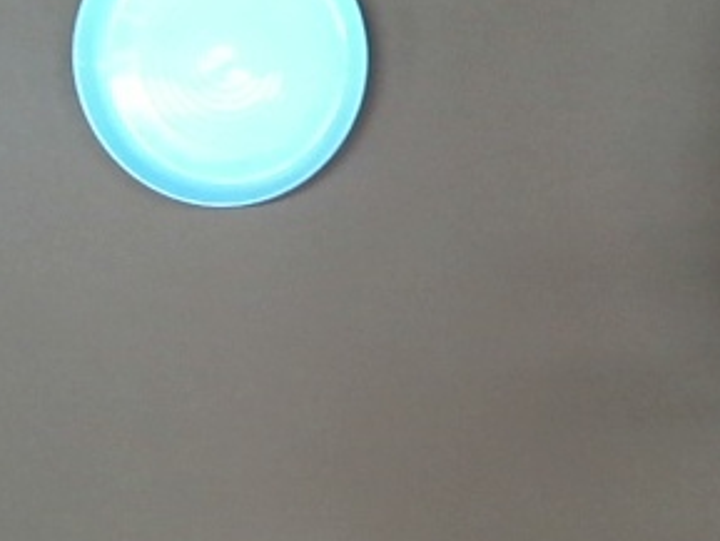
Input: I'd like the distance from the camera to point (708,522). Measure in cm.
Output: 65.1
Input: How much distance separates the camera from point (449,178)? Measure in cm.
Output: 63.1
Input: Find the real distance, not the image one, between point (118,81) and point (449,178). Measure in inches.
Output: 8.8
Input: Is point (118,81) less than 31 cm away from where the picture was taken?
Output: No
